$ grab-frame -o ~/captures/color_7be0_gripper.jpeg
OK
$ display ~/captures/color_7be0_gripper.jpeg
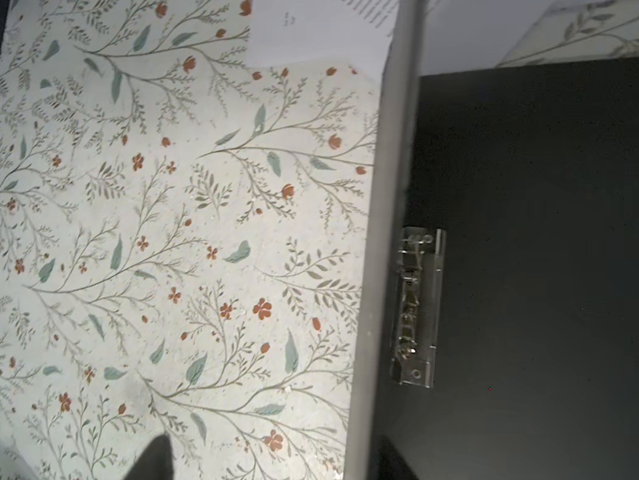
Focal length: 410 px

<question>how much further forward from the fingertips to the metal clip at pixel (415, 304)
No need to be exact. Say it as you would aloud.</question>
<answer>seven inches</answer>
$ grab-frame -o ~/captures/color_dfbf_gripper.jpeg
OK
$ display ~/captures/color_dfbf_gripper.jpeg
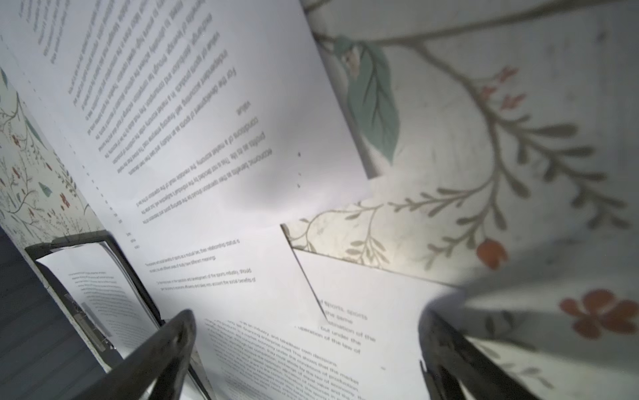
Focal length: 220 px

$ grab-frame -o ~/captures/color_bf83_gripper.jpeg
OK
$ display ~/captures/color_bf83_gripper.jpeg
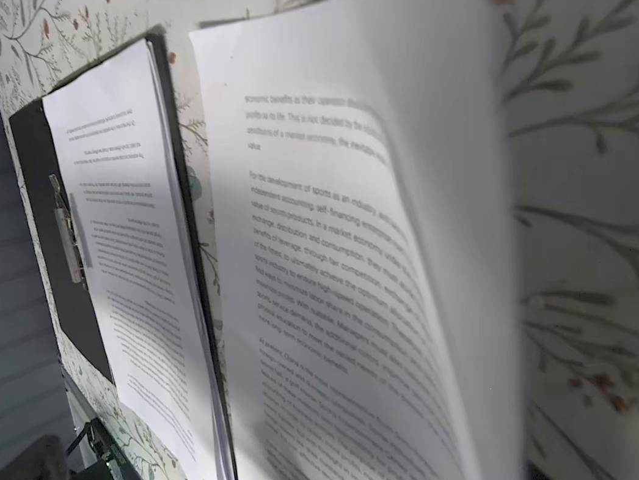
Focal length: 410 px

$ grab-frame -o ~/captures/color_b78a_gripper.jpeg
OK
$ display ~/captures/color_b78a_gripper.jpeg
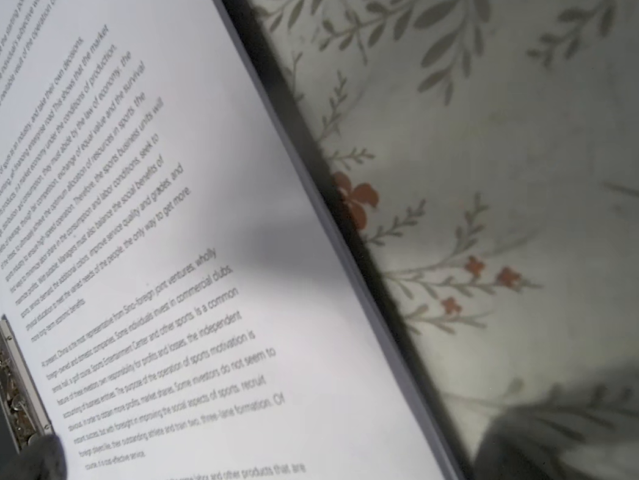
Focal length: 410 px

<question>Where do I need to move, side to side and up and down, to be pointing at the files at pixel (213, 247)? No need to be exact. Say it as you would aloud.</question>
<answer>one inch left, one inch up</answer>
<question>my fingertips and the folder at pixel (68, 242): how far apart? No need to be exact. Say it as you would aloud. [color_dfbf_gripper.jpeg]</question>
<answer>fourteen inches</answer>
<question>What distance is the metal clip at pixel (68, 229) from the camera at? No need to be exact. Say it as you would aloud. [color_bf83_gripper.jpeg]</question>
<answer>sixteen inches</answer>
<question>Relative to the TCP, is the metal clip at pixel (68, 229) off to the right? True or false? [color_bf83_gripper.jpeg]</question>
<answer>false</answer>
